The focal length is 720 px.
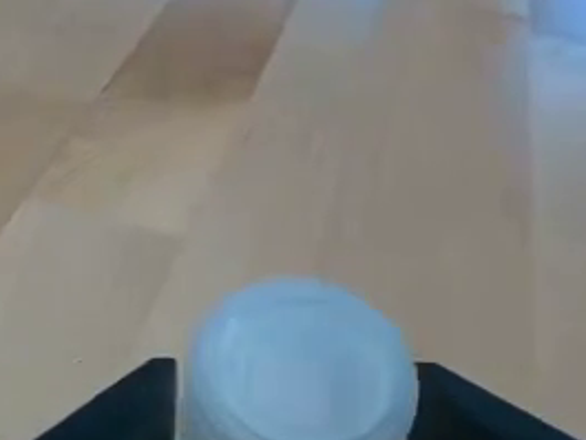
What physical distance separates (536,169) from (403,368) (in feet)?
0.506

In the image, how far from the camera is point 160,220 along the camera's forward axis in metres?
0.199

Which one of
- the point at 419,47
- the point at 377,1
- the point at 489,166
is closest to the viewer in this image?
the point at 489,166

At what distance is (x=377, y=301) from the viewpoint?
0.188 m

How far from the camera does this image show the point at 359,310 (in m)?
0.106

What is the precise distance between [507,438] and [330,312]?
0.034 meters

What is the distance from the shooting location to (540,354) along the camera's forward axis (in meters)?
0.182

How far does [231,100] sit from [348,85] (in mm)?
44

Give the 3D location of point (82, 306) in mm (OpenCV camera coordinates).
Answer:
(-52, 22, 173)

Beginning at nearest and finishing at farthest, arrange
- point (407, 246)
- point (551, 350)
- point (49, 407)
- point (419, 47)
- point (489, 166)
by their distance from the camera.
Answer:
point (49, 407) < point (551, 350) < point (407, 246) < point (489, 166) < point (419, 47)

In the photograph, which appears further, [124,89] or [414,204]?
[124,89]

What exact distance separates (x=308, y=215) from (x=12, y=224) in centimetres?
8.3

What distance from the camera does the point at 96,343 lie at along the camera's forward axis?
0.166 m

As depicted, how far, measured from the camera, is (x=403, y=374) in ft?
0.332

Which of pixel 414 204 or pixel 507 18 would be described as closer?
pixel 414 204

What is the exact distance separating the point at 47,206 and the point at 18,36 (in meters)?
0.095

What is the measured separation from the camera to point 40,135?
0.721ft

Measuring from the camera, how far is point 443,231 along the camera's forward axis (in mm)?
211

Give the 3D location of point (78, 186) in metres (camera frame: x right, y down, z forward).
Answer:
(-0.063, -0.010, 0.205)

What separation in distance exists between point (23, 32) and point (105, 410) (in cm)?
21.5

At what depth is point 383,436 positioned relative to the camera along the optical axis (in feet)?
0.314

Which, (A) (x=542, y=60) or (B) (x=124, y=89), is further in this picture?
(A) (x=542, y=60)

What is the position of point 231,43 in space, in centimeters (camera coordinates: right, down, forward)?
(-2.4, -6.6, 27.3)
